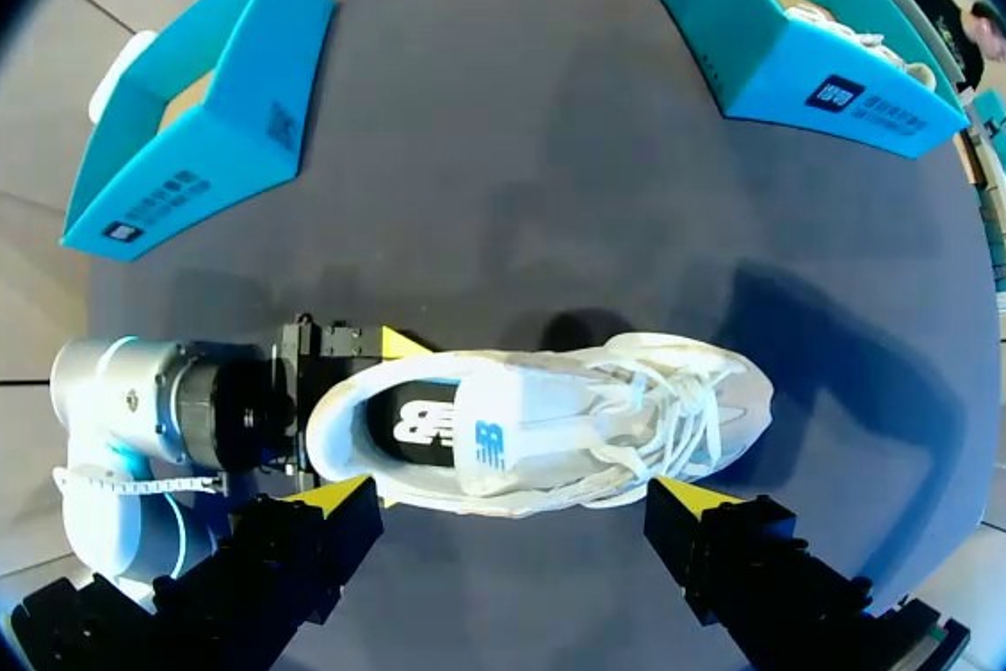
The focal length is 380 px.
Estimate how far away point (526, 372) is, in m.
0.177
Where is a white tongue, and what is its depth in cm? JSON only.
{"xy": [527, 431], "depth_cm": 18.1}
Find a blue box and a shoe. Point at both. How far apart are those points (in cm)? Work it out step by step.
Blue box: at (780, 80), depth ~ 19.0 cm
Shoe: at (483, 433), depth ~ 17.6 cm
Offset in the image plane ~ 35.1 cm
Depth offset = 19.0 - 17.6 = 1.4 cm
Straight-line distance = sqrt(offset in the image plane**2 + depth offset**2) = sqrt(35.1**2 + 1.4**2) = 35.1 cm
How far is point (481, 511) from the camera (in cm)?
18.0
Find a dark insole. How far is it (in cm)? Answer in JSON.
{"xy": [408, 415], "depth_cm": 23.1}
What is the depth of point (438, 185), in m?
0.281
